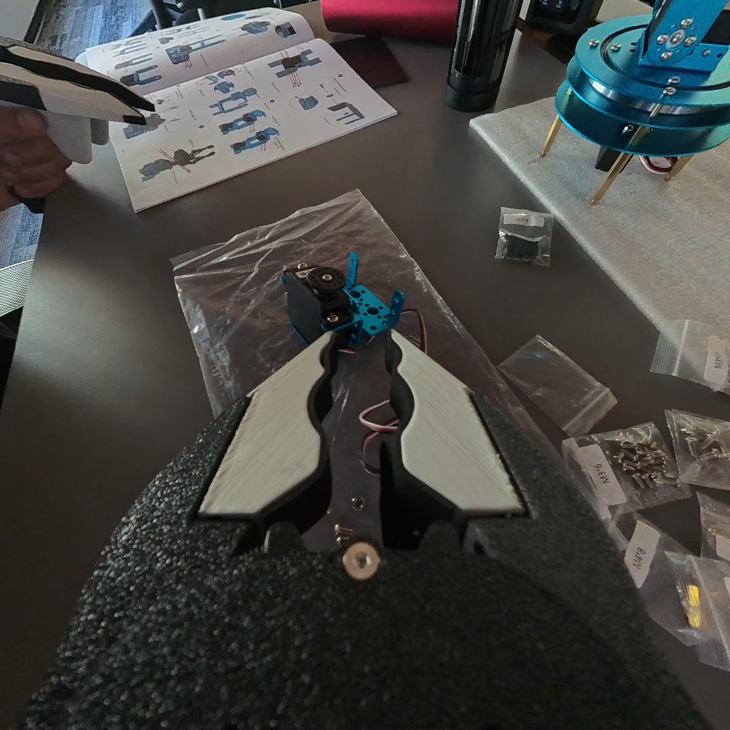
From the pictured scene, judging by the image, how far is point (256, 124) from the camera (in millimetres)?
336

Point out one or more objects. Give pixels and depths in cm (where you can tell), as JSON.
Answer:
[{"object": "blue metal bracket", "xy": [369, 310], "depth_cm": 20.2}, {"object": "blue round turntable assembly", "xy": [632, 102], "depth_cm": 19.7}, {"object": "black servo", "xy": [312, 300], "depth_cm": 17.2}, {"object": "clear plastic bag", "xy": [237, 284]}]

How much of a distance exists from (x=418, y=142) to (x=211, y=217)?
0.215m

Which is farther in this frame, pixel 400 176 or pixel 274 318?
pixel 400 176

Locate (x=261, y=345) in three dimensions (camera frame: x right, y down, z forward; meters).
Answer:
(-0.073, -0.014, 0.216)

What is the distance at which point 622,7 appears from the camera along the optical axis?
1.333ft

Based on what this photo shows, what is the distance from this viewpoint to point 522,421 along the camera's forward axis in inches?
7.15

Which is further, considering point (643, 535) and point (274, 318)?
point (274, 318)

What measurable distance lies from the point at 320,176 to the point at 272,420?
28.7 cm

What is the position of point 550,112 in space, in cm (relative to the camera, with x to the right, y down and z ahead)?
(18.6, -25.3, 30.7)

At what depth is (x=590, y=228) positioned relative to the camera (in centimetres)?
23.9

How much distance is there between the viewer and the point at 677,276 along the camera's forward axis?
8.48 inches

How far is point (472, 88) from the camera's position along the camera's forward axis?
309 mm

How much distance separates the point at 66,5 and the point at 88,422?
15.818 ft

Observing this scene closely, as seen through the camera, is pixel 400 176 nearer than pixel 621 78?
No

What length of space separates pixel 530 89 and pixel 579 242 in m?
0.230

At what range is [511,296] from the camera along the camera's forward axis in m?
0.221

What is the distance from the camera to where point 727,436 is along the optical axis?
16.8 cm
